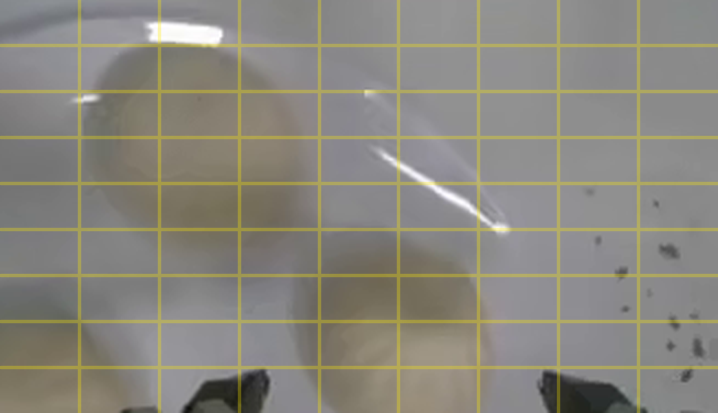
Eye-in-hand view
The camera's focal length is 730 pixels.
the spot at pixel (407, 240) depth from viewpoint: 339 mm.
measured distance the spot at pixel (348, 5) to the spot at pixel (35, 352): 244 mm.
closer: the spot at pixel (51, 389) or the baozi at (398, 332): The spot at pixel (51, 389).
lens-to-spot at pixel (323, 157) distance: 337 mm.
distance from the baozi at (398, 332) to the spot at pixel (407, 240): 55 mm.
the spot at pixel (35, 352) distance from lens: 232 mm.
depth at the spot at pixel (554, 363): 354 mm.
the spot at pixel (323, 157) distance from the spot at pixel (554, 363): 151 mm.
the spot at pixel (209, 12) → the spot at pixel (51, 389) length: 204 mm.
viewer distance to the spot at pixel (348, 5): 395 mm.
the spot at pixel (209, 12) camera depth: 360 mm.
